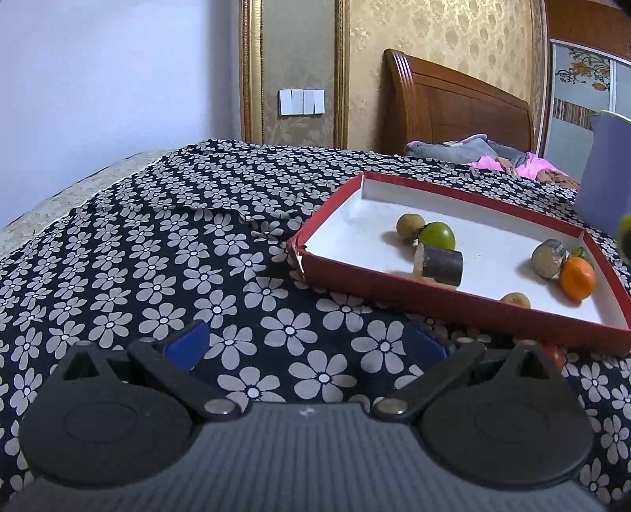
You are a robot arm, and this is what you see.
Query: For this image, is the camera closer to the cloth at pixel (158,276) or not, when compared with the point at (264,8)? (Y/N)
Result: Y
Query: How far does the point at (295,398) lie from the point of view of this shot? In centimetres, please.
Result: 14.3 centimetres
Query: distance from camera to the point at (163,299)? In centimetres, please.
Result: 20.7 centimetres
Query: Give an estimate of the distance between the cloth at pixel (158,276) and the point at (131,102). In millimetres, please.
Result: 786 millimetres
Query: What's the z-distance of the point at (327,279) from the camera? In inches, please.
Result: 8.0 inches
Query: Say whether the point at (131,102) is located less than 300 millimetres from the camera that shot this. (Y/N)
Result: N
